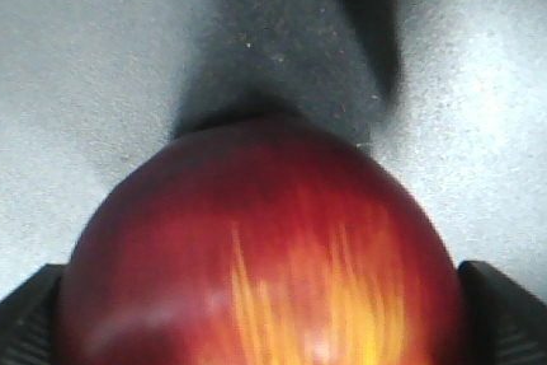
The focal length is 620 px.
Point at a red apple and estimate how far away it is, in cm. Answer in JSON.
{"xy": [262, 324], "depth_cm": 8.2}
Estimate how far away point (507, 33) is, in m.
0.129
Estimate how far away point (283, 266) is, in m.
0.085
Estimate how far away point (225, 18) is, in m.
0.129
